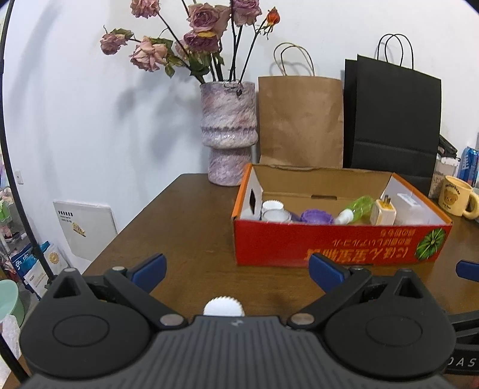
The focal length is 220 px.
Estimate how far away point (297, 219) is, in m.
0.360
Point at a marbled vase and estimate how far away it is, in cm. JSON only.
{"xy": [228, 104], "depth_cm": 42.8}
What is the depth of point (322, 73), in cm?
47.0
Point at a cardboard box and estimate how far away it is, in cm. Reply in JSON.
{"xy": [262, 243], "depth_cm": 25.6}
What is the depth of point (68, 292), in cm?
7.0
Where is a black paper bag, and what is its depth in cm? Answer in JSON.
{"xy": [391, 103], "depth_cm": 37.6}
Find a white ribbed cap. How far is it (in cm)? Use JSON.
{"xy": [223, 305], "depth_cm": 19.9}
